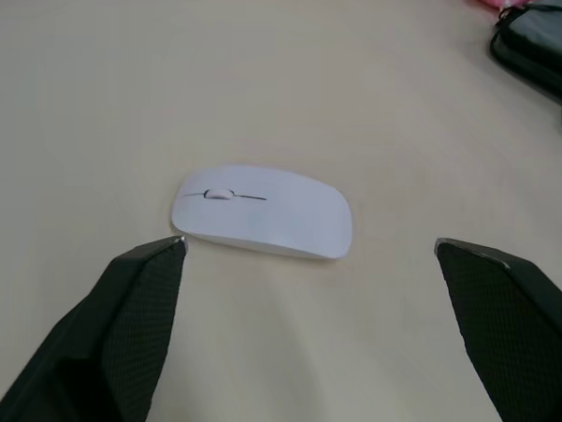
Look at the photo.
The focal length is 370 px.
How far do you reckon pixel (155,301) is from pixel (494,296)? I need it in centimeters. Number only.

7.1

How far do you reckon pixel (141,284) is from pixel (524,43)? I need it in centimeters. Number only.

44.6

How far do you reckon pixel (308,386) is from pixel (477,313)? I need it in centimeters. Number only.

11.4

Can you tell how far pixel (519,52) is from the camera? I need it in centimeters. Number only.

37.8

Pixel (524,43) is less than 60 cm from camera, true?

Yes.

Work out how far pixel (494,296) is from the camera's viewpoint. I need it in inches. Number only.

3.0

